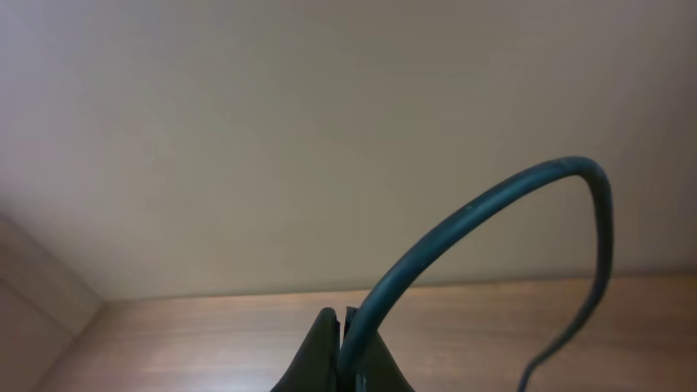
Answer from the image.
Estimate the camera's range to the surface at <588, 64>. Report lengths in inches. around 16.8 inches
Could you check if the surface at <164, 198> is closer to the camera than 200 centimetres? yes
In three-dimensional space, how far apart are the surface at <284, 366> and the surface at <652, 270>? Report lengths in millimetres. around 693 millimetres
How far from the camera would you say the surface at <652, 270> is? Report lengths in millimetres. around 611 millimetres
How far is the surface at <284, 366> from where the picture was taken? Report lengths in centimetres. around 69.2 centimetres
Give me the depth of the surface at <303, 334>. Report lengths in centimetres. around 73.6 centimetres
